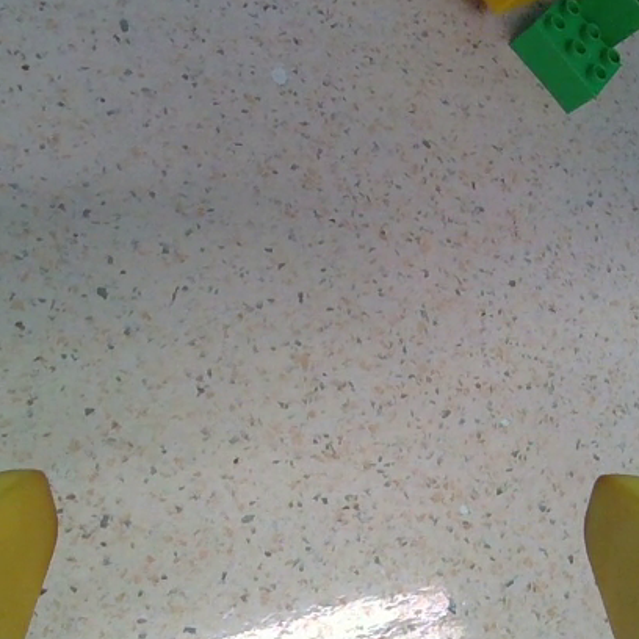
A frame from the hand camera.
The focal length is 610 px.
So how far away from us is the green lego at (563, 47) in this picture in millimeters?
298 mm
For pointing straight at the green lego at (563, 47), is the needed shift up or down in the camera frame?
up
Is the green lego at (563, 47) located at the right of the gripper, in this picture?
yes
